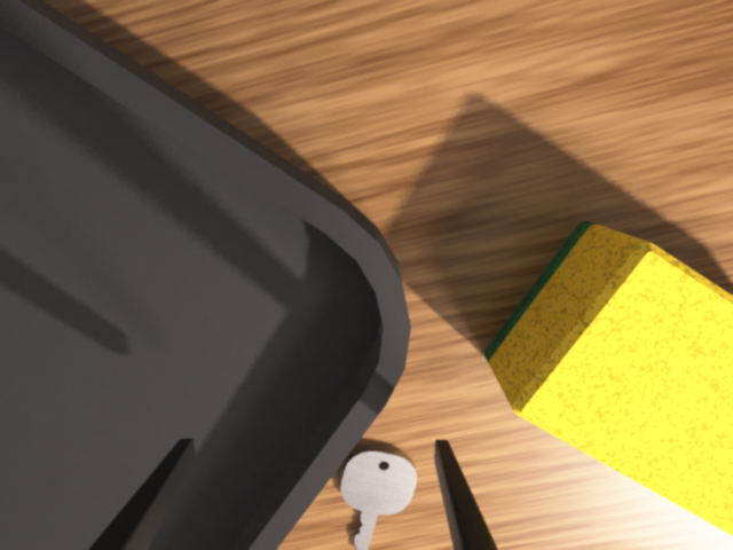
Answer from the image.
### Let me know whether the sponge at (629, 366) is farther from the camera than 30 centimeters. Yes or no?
no

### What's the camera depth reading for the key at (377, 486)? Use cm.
16.9 centimeters

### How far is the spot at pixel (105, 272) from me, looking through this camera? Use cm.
14.9 centimeters

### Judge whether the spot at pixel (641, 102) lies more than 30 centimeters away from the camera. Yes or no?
no

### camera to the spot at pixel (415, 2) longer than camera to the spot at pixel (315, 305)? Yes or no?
no

